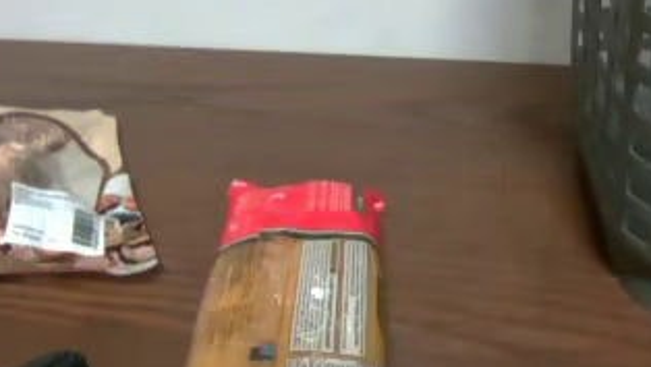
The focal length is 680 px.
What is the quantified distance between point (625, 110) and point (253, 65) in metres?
0.39

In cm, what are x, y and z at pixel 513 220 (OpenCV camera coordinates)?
(11.6, 2.3, 40.5)

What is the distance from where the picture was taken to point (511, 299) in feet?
1.14

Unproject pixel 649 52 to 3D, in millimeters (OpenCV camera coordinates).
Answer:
(133, -53, 259)

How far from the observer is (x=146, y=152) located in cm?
49.4

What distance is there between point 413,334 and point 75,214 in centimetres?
19.7

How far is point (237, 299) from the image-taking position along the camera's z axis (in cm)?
32.0

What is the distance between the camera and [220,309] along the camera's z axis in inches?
12.58

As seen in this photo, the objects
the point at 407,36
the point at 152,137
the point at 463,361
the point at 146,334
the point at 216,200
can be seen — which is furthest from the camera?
the point at 407,36

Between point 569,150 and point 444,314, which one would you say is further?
point 569,150

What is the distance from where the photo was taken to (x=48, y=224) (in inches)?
14.90

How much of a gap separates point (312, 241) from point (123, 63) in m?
0.37

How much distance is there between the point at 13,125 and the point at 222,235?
0.17 m

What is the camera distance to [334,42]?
63.3 cm

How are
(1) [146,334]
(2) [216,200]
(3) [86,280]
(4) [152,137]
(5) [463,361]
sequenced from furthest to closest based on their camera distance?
(4) [152,137] > (2) [216,200] > (3) [86,280] > (1) [146,334] > (5) [463,361]

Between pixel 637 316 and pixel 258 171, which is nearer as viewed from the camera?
pixel 637 316

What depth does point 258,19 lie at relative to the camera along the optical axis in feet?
2.08

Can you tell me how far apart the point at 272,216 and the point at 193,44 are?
0.35 metres

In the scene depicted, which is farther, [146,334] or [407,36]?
[407,36]

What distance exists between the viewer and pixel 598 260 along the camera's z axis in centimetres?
37.0

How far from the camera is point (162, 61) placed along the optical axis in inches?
24.92

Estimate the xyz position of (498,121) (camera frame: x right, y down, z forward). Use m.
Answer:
(0.135, -0.048, 0.511)

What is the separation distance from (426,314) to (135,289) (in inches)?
6.05
